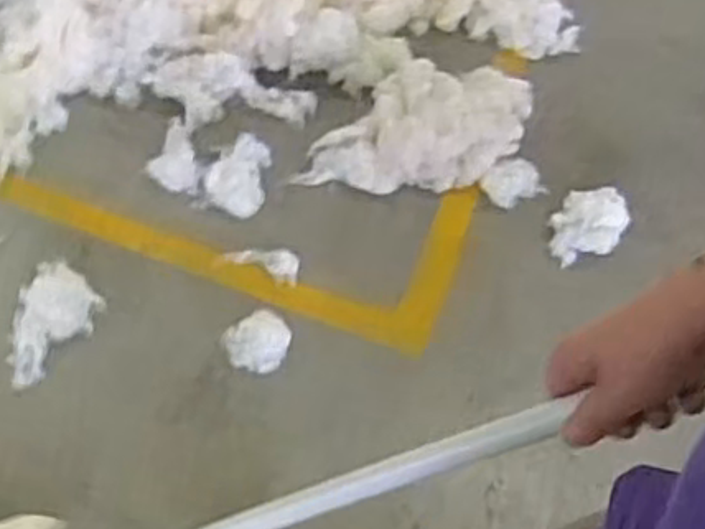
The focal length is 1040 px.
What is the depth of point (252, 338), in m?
1.476
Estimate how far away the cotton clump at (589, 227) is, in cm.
157.2
